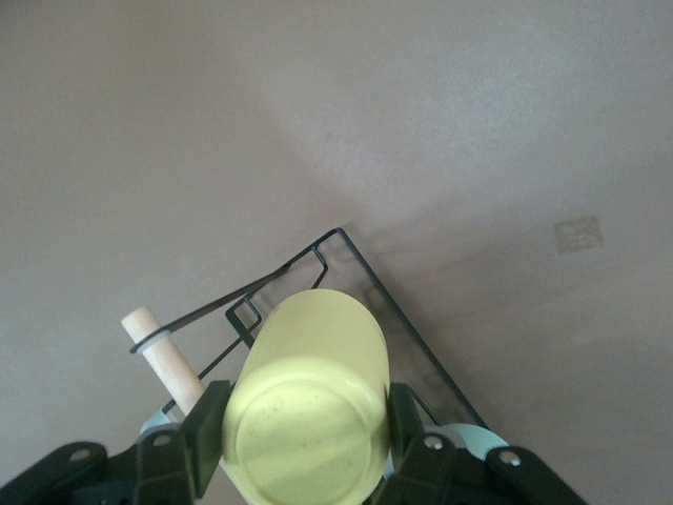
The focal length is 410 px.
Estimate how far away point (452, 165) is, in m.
0.305
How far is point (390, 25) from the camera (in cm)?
30.0
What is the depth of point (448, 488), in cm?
10.1
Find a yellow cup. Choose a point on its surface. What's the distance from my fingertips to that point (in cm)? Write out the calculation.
Where the fingertips would meet: pixel (312, 402), depth ~ 16.4 cm
Yellow cup: pixel (305, 425), depth ~ 13.1 cm
Ahead = object depth - fingertip depth = 13.1 - 16.4 = -3.3 cm
Right of the fingertips ~ 0.0 cm
Down from the fingertips ~ -0.4 cm
Distance = sqrt(ahead**2 + right**2 + down**2) = sqrt((-3.3)**2 + 0.0**2 + (-0.4)**2) = 3.3 cm
